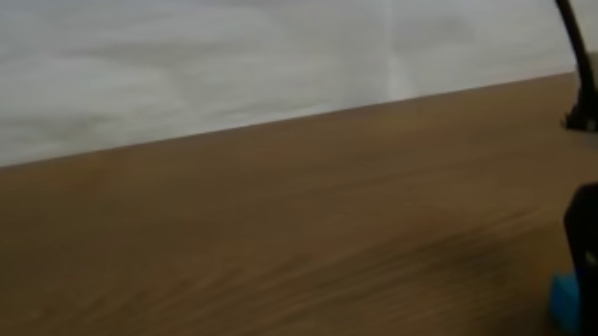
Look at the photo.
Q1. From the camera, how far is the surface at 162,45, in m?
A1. 0.595 metres

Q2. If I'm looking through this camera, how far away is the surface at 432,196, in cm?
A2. 48.2 centimetres

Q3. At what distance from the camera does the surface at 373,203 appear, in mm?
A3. 481 millimetres

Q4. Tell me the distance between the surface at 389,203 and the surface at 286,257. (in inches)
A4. 4.3 inches

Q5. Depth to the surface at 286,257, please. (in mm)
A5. 422 millimetres

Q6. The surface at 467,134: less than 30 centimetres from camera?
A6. No

